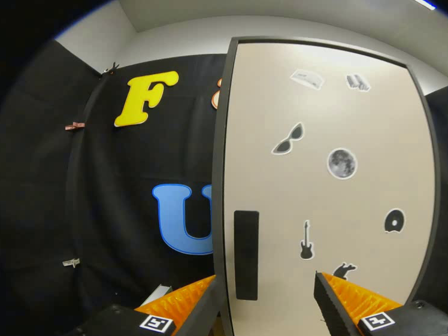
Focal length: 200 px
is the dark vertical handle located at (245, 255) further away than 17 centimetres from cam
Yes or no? Yes.
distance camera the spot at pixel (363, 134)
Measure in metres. About 0.235 metres.
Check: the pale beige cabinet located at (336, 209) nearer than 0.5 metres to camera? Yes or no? Yes.
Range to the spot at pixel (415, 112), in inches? Maybe 8.6 inches.
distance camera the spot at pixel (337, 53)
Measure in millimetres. Maybe 266 millimetres.
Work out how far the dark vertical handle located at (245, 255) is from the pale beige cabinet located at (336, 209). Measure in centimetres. They're about 14.5 centimetres apart.
